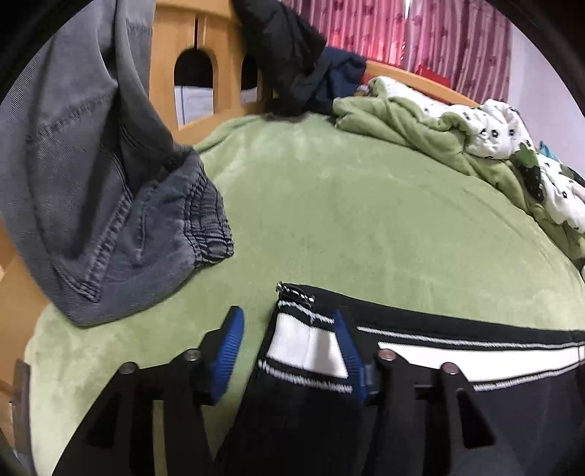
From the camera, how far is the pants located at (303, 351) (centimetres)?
12.0 centimetres.
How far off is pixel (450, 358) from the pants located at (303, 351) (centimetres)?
12.0 centimetres.
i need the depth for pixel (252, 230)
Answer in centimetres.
23.4 centimetres.
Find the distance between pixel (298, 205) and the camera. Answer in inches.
10.7 inches.
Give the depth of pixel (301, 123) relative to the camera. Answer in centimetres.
56.2 centimetres.
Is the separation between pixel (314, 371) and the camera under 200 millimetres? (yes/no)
Yes.
